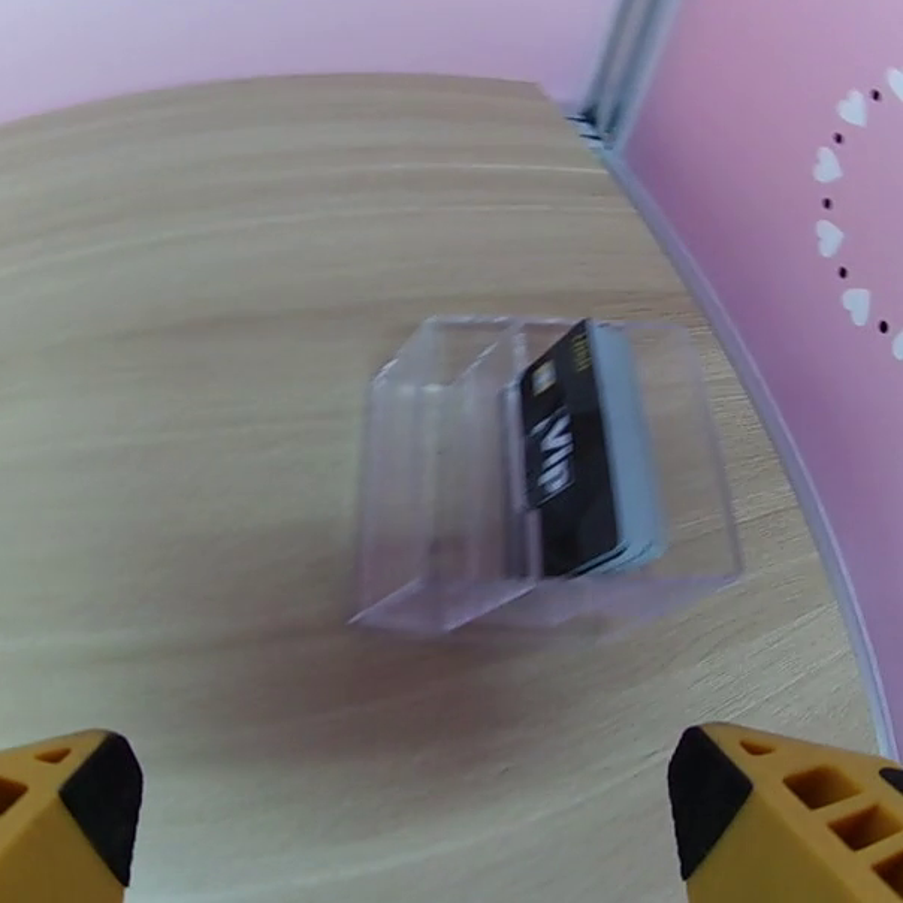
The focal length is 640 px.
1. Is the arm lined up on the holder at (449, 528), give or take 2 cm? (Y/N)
N
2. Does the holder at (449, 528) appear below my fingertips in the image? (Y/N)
N.
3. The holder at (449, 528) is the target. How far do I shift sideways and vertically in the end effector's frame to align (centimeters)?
It's 1.5 cm right and 4.5 cm down in the gripper's frame.
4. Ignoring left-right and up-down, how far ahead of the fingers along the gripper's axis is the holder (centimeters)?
It's 14.1 cm.
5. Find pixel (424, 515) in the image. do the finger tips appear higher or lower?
In the image, the finger tips appear lower than pixel (424, 515).
